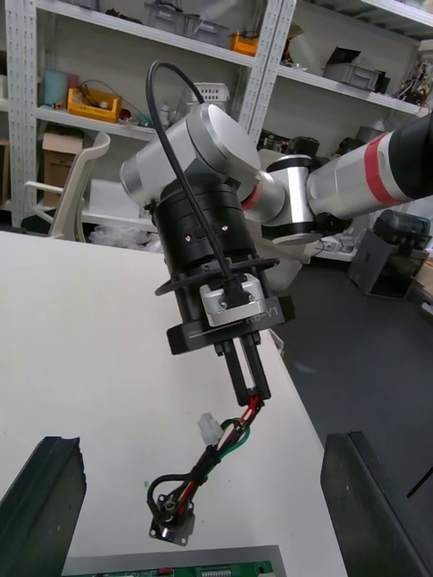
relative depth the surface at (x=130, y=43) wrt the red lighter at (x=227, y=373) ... not found
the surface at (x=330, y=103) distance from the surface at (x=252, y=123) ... 85 centimeters
